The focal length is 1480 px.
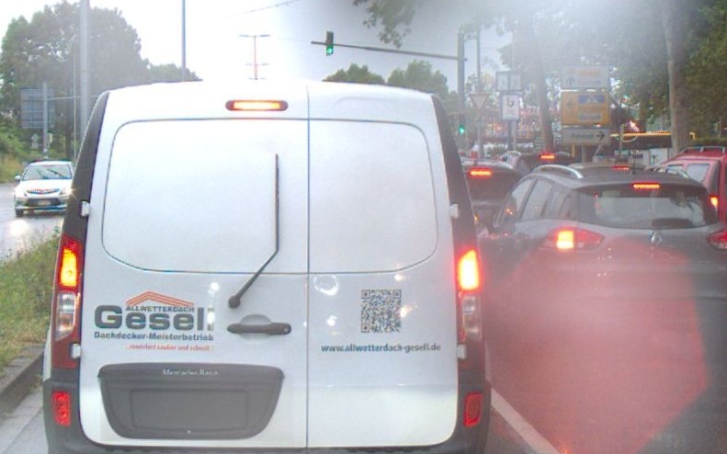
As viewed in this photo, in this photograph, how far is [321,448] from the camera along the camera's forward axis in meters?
5.45

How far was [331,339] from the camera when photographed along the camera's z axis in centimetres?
549

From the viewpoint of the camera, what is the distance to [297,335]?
5.49m

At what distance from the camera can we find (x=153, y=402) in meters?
5.42

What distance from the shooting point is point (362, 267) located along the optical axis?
5.52 m

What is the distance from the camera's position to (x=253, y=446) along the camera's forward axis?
5446 mm

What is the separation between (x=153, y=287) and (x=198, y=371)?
0.34 m

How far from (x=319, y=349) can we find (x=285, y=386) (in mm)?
178

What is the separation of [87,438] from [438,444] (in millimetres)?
1294

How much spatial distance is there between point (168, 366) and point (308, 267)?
0.62m

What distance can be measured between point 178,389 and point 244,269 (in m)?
0.48

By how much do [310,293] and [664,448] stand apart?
671 centimetres

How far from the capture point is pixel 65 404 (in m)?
5.28

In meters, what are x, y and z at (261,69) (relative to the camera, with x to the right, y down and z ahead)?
(-0.38, -0.56, 5.47)

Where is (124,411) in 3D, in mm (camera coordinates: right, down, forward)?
(-878, 643, 5440)

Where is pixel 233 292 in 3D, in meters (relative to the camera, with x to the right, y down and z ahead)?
(-0.48, 0.23, 5.45)

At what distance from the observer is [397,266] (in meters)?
5.52

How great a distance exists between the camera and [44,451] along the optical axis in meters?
5.37
